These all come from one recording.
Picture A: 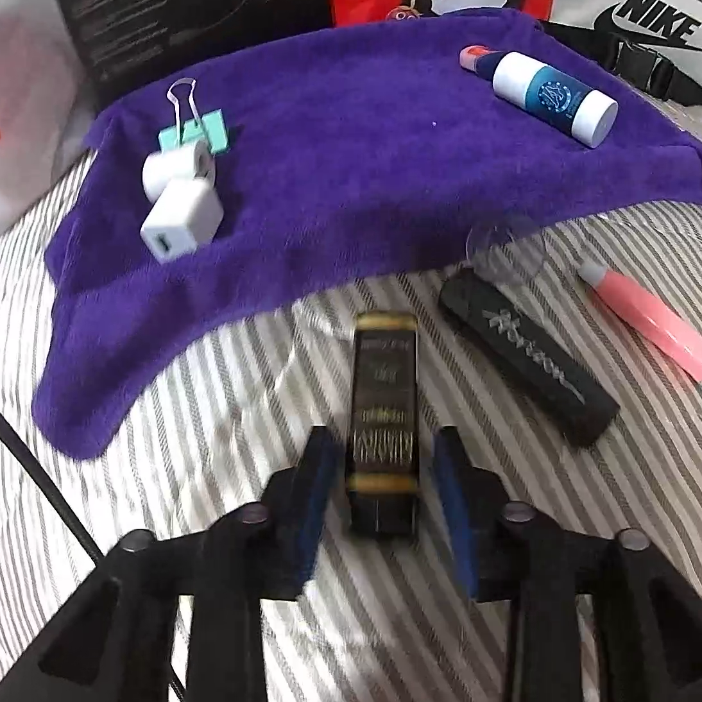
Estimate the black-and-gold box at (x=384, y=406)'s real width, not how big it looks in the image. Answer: The black-and-gold box at (x=384, y=406) is roughly 2.2 cm across.
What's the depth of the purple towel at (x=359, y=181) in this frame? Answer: The estimated depth of the purple towel at (x=359, y=181) from the camera is 18.2 cm.
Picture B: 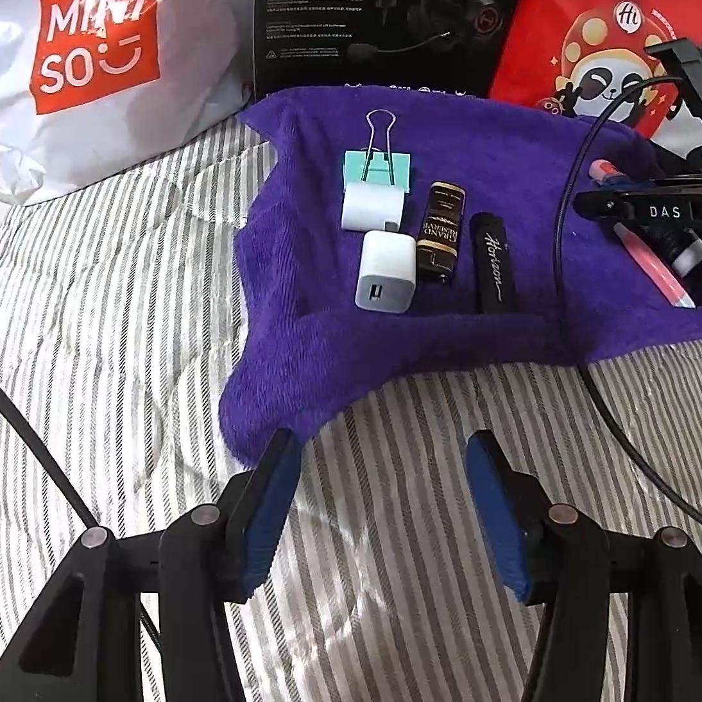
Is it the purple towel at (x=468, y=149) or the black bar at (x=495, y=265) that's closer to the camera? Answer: Of the two, the purple towel at (x=468, y=149) and the black bar at (x=495, y=265), the one nearest the camera is the black bar.
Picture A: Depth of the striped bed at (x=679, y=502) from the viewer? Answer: The striped bed at (x=679, y=502) is at a depth of 10.8 cm.
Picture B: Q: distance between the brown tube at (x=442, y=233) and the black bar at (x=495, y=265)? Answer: The segment joining the brown tube at (x=442, y=233) and the black bar at (x=495, y=265) has a length of 3.4 cm.
